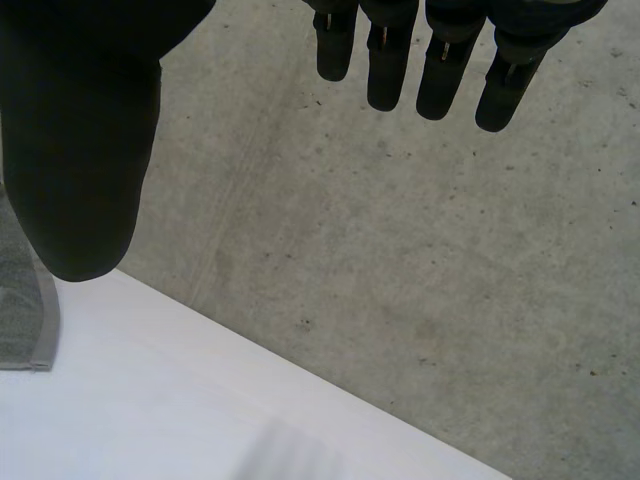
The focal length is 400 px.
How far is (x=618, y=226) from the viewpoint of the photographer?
22.85 inches

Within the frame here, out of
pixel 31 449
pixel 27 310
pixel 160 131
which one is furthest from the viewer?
pixel 160 131

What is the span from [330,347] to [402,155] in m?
0.344

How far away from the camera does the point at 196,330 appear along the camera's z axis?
2.123 feet

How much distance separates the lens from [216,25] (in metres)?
0.690

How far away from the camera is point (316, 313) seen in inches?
26.75

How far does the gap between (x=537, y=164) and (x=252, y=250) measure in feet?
1.577

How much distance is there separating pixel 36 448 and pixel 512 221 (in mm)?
640

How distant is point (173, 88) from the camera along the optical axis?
71.2cm

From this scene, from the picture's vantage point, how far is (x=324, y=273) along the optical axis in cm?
67.3

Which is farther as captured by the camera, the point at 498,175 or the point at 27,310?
the point at 498,175

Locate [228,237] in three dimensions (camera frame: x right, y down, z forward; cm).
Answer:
(-15.7, 0.1, 70.5)

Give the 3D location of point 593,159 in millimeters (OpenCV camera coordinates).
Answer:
(414, -115, 583)

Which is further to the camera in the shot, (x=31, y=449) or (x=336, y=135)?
(x=336, y=135)

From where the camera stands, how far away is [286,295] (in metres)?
0.688

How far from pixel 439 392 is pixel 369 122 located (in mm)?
458

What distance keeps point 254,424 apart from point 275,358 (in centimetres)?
20.0

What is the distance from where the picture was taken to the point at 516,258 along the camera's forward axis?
611 mm

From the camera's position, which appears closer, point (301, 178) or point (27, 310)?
point (27, 310)

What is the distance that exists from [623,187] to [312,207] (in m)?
0.471

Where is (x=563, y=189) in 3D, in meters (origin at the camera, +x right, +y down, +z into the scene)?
(0.375, -0.072, 0.593)

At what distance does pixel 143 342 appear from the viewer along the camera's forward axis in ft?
1.773

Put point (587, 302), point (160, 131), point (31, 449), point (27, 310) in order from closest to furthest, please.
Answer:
point (31, 449) → point (27, 310) → point (587, 302) → point (160, 131)
